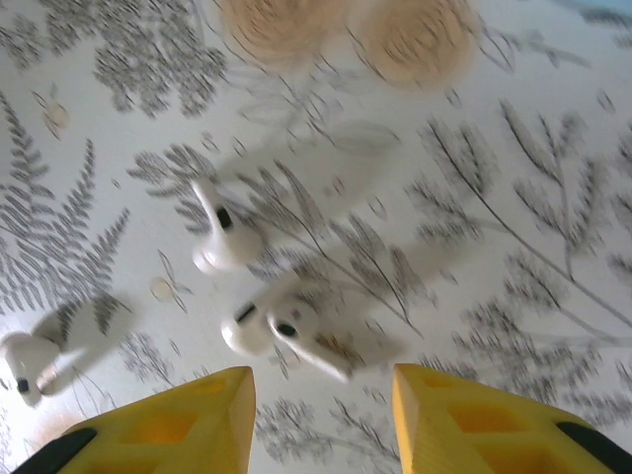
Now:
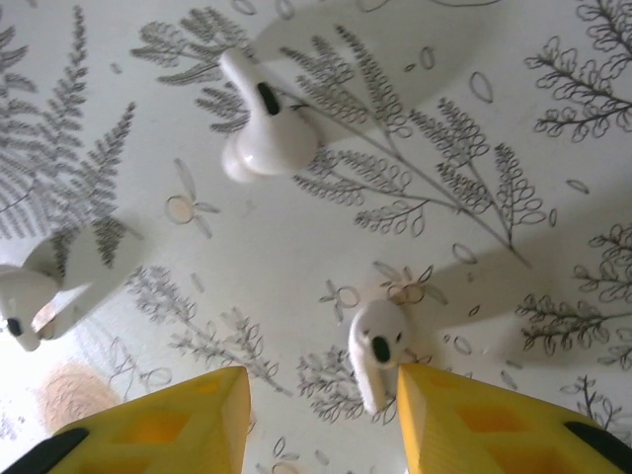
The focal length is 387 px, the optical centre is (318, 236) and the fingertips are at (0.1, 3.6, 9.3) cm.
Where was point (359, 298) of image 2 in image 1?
[299, 359]
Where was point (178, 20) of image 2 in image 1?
[163, 151]
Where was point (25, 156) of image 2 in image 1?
[40, 246]
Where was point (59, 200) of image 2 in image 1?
[66, 281]
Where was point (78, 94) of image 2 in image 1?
[87, 202]
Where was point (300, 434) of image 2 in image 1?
out of view
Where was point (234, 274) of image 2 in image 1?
[203, 340]
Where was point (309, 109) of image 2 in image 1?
[257, 218]
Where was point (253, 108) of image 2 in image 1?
[213, 222]
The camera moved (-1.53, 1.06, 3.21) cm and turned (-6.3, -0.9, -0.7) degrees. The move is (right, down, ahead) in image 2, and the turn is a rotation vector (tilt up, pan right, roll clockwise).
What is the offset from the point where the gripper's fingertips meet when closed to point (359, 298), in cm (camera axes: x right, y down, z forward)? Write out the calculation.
Same point in image 1: (299, 359)
Lens distortion: small
Without the rotation = (299, 359) rotated by (6.3, 0.9, 0.7) degrees = (304, 313)
Parallax in x = 304 - 359 = -55 px
Pixels from centre = 304 - 318 = -14 px
Depth = (focal length * move right - pixels from centre * move ahead) / parallax = (387 * (-1.53) - (-14) * 3.21) / (-55) = (-592.11 - (-44.94)) / (-55) = -547.17 / (-55) = 9.9 cm
Right of the camera = (x - centre x) * depth / focal length = (359 - 318) * 9.9 / 387 = 1.0 cm
Down from the camera = (y - centre y) * depth / focal length = (298 - 236) * 9.9 / 387 = 1.6 cm
Offset = (right, down, depth) - fingertips = (1.0, 1.6, 9.9) - (0.1, 3.6, 9.3) = (0.9, -2.0, 0.6) cm
Between the fingers? maybe
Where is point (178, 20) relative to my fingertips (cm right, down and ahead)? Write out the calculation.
Same point in image 1: (163, 151)
Lens distortion: small
Without the rotation = (163, 151) rotated by (6.3, 0.9, 0.7) degrees = (167, 104)
Parallax in y = 104 - 20 = 84 px
Pixels from centre = 104 - 236 = -132 px
Depth = (focal length * move down - pixels from centre * move ahead) / parallax = (387 * 1.06 - (-132) * 3.21) / 84 = (410.22 - (-423.72)) / 84 = 833.94 / 84 = 9.9 cm
Right of the camera = (x - centre x) * depth / focal length = (178 - 318) * 9.9 / 387 = -3.6 cm
Down from the camera = (y - centre y) * depth / focal length = (20 - 236) * 9.9 / 387 = -5.5 cm
Offset = (right, down, depth) - fingertips = (-3.6, -5.5, 9.9) - (0.1, 3.6, 9.3) = (-3.7, -9.1, 0.6) cm
Between the fingers? no
